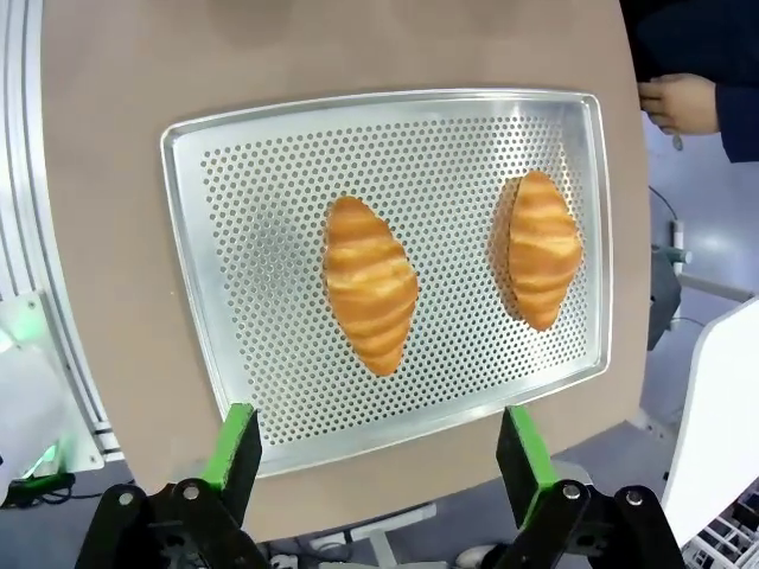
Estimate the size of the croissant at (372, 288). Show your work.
Real size ≈ 12.9 cm
Edges: (333, 205), (402, 352)
Size in pixels = √((402 - 333)² + (352 - 205)²) = 162 px
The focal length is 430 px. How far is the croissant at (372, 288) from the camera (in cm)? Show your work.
Depth = focal length · real size / size in pixels = 430 · 12.9 / 162 = 34.2 cm
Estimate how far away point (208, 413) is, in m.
0.347
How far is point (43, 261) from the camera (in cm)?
39.7
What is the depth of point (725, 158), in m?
1.633
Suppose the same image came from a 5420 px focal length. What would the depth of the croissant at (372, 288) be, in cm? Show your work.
Depth = focal length · real size / size in pixels = 5420 · 12.9 / 162 = 431.6 cm
